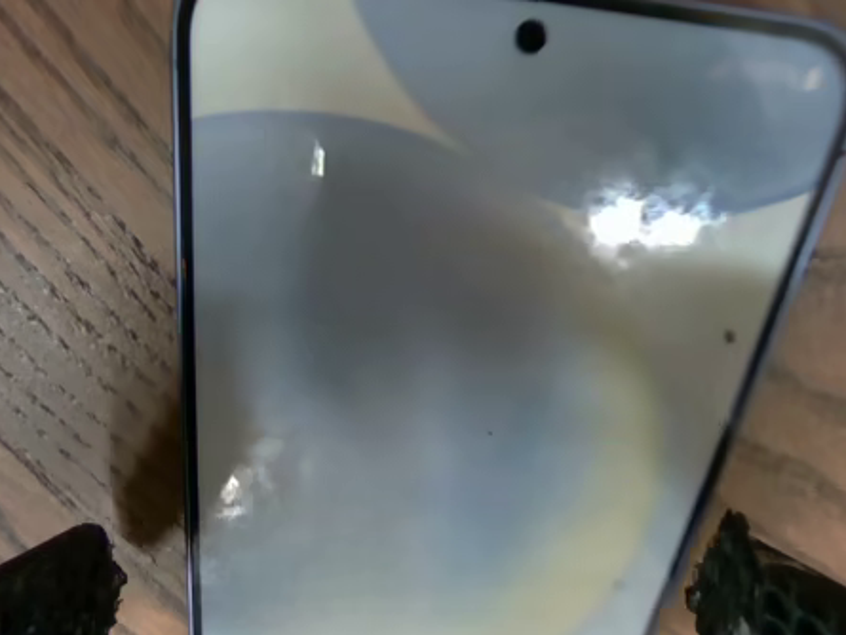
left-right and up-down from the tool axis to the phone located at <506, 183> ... Right by 1.2 centimeters; up by 5.6 centimeters.
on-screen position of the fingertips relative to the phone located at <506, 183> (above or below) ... Below.
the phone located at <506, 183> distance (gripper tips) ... 5.8 centimeters.
